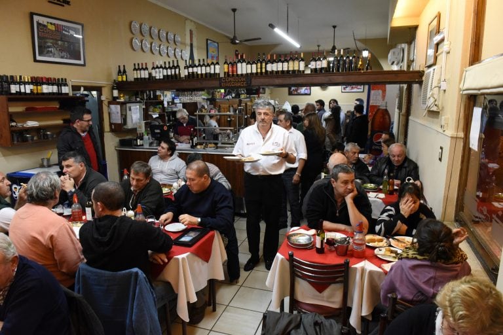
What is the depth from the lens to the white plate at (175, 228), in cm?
309.2
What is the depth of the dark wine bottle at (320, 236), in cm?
261.5
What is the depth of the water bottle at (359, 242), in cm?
253.5
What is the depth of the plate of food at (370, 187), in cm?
449.8
